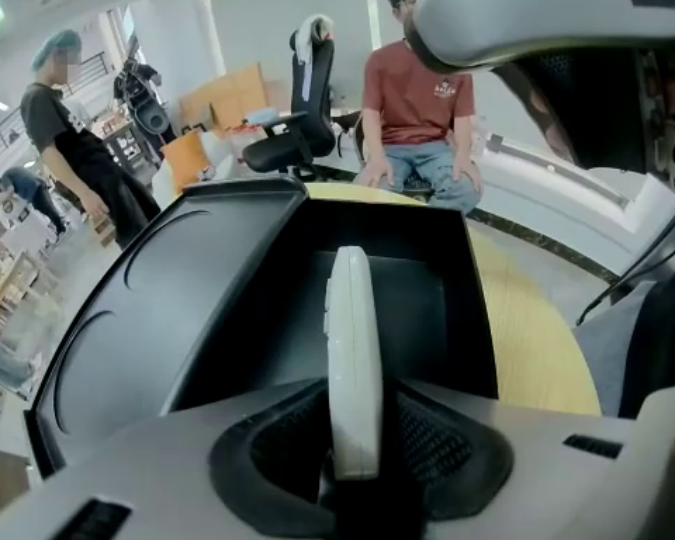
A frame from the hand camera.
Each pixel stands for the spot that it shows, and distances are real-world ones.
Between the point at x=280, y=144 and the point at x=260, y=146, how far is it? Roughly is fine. 16 centimeters.
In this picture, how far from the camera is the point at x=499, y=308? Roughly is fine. 16 centimeters.
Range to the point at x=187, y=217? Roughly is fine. 18 centimeters.
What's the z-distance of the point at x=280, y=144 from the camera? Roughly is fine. 131 centimeters.
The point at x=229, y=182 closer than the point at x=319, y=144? Yep.
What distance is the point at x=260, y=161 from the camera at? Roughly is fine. 122 centimeters.
